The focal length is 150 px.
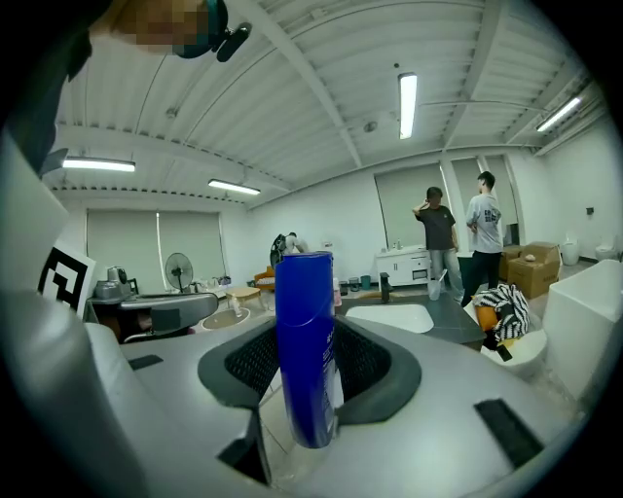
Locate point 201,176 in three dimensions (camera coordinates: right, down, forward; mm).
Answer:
(-2250, -1438, 2426)

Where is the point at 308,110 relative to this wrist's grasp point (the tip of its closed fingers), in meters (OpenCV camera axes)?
(-0.039, -1.807, 1.376)

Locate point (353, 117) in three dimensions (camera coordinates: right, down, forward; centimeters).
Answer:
(60.3, -185.3, 165.0)

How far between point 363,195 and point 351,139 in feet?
4.17

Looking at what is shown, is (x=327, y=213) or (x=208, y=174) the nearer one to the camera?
(x=208, y=174)

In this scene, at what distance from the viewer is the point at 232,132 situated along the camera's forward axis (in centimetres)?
158.3

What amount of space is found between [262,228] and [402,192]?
398.2 cm

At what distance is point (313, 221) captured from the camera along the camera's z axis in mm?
3711

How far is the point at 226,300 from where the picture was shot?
3.48 m

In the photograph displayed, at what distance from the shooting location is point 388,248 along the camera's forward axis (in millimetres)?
2981

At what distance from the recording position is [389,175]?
2.84m

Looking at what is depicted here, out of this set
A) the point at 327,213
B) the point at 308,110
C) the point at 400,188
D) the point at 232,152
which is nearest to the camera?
the point at 308,110

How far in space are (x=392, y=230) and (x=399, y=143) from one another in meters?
1.79

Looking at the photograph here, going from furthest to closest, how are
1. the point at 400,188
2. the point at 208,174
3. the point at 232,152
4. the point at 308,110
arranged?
1. the point at 400,188
2. the point at 208,174
3. the point at 232,152
4. the point at 308,110

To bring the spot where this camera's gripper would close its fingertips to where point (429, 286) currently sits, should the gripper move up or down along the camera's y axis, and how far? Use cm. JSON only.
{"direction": "down", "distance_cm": 18.4}

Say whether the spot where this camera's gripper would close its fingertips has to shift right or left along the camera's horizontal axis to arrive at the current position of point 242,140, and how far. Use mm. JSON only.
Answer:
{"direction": "left", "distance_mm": 1024}

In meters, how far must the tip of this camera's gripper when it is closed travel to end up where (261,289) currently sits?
4.15

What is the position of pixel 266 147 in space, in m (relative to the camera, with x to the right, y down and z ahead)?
(-0.752, -1.645, 2.101)

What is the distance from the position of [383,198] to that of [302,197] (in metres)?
2.03

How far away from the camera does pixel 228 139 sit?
168.8cm

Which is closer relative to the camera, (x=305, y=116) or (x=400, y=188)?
(x=305, y=116)

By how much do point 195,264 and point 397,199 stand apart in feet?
17.20

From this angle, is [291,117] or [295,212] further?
[295,212]

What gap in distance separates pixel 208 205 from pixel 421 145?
5402mm

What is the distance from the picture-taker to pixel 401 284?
8.012 feet

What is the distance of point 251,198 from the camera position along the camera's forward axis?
4.38 meters

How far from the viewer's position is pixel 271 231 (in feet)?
14.34
